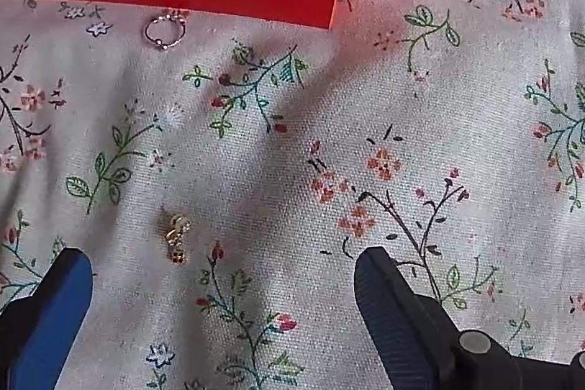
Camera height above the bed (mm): 147
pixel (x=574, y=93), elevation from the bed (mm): 0
